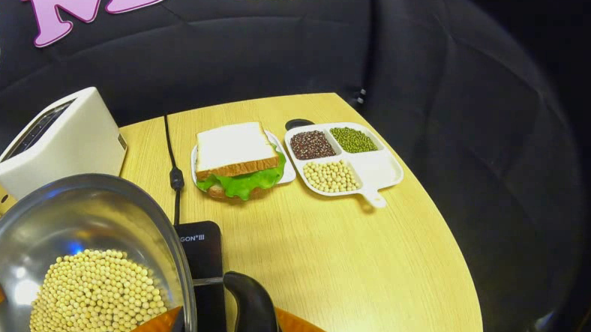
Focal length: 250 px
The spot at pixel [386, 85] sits 29.4 inches from the camera.
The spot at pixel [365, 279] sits 8.8 inches from the camera.
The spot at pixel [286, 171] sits 12.9 inches from the camera.
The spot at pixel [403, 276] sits 8.9 inches from the camera.
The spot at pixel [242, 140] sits 12.9 inches from the camera.
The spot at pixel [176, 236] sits 4.7 inches from the camera.
